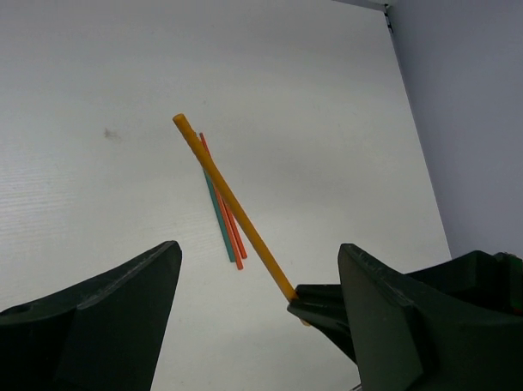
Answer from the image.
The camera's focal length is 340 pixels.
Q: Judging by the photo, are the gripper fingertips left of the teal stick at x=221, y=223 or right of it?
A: right
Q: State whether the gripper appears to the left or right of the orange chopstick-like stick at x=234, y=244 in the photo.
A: right
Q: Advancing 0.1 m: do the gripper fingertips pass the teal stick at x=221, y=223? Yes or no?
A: no
